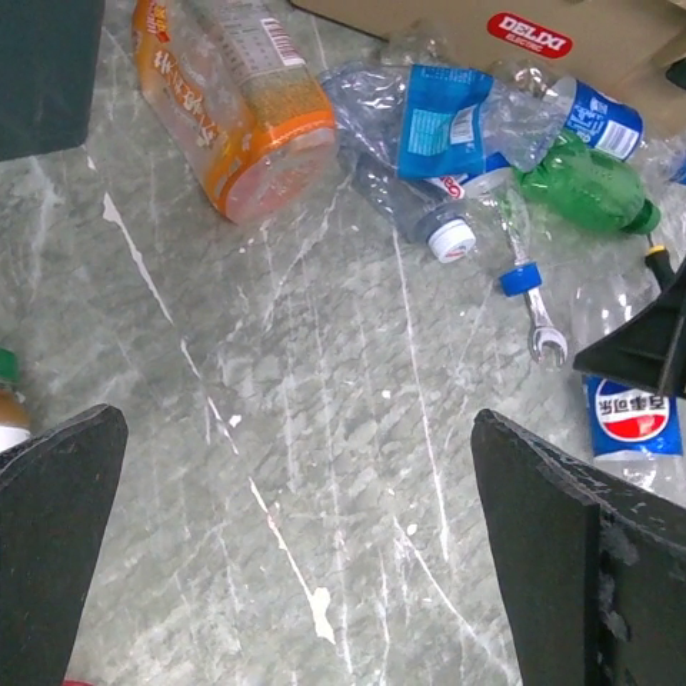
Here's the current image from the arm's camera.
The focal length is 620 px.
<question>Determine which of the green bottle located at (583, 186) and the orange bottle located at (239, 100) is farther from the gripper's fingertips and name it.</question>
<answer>The green bottle.</answer>
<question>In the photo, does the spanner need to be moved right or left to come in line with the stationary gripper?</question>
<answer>Left.</answer>
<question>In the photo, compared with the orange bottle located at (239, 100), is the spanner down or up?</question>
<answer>Down.</answer>
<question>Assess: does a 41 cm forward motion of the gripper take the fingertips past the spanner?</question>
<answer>Yes.</answer>
